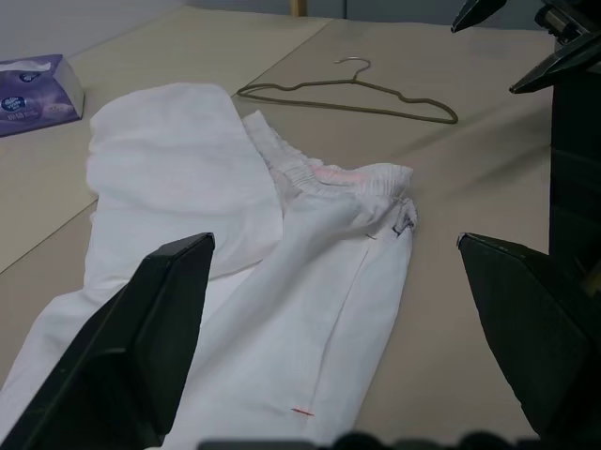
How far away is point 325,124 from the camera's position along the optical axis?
416mm

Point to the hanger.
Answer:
[351, 92]

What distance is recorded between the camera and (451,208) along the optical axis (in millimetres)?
296

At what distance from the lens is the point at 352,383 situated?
0.193 metres

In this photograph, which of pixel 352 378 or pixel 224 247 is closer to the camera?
pixel 352 378

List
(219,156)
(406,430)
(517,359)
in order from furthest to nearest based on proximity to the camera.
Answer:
1. (219,156)
2. (406,430)
3. (517,359)

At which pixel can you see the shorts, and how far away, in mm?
(272, 280), 247 mm

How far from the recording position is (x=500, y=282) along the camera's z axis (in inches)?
3.31

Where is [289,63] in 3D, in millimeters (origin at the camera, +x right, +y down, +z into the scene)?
(-14, -252, 563)

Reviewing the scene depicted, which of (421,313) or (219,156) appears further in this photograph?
(219,156)

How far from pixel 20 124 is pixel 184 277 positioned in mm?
507

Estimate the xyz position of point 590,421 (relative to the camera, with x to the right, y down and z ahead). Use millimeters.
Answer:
(48, 32, 61)

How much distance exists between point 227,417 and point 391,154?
0.274 m

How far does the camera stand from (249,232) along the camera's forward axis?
0.282 meters

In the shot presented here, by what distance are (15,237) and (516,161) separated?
45.2cm

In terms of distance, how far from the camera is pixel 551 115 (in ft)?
1.312

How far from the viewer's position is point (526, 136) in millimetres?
372

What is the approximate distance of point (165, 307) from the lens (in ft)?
0.225

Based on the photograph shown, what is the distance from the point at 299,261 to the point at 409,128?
22.4cm
